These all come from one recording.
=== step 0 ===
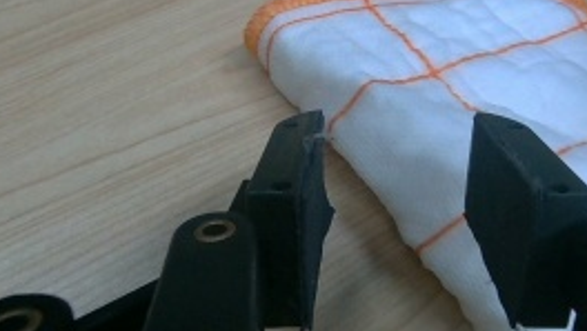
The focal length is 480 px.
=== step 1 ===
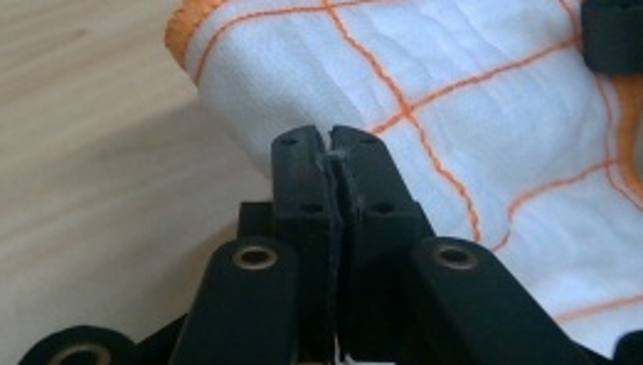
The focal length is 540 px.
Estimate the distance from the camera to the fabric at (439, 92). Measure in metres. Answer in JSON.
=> {"result_m": 0.129}
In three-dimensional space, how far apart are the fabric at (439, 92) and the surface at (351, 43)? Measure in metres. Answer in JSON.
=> {"result_m": 0.026}
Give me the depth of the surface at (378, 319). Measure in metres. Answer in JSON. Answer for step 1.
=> {"result_m": 0.083}
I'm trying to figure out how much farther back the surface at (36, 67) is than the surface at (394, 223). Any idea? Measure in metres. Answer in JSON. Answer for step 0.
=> {"result_m": 0.024}
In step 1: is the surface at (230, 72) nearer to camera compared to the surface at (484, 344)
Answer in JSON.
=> {"result": false}
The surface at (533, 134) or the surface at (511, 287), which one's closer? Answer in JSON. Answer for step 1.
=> {"result": "surface at (511, 287)"}
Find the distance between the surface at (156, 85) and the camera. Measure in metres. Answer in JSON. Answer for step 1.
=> {"result_m": 0.199}
